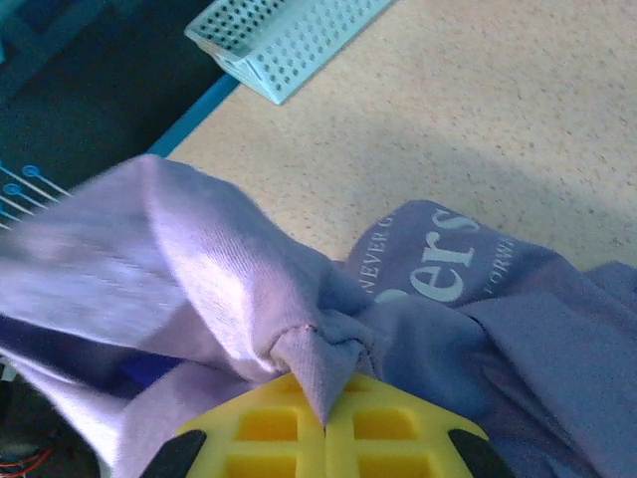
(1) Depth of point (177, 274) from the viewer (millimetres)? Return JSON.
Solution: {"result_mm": 96}
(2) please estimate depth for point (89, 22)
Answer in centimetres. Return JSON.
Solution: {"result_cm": 51.2}
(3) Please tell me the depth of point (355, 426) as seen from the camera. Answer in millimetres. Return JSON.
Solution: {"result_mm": 70}
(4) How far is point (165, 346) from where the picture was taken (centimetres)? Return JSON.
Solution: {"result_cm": 10.5}
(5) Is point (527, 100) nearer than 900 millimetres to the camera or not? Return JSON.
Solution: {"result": true}
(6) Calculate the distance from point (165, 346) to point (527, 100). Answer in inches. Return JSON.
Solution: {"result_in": 15.1}
